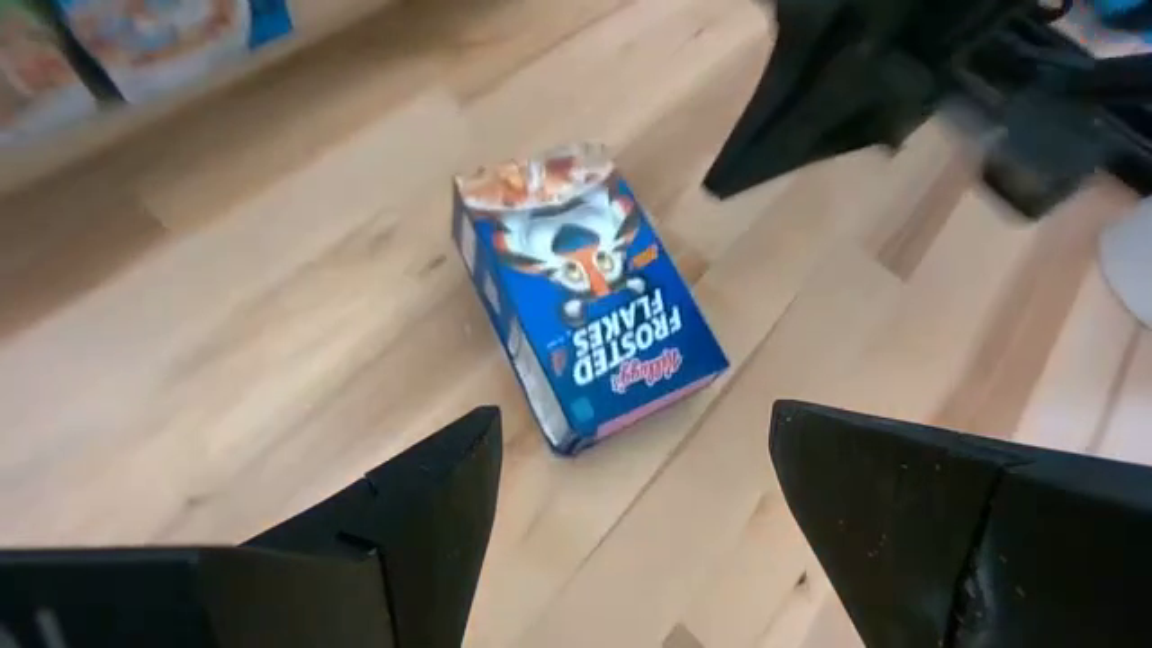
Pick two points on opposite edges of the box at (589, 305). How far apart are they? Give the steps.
True size ≈ 11.9 cm
Endpoints: (518, 163), (644, 414)
Size in pixels = sqrt((644 - 518)^2 + (414 - 163)^2) = 281 px
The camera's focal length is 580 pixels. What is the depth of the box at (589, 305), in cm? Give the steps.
Depth = focal length * true size / size in pixels = 580 * 11.9 / 281 = 24.6 cm
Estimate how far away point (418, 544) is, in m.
0.070
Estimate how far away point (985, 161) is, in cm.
19.9
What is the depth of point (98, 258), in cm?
24.1
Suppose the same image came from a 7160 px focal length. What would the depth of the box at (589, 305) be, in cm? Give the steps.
Depth = focal length * true size / size in pixels = 7160 * 11.9 / 281 = 303.2 cm
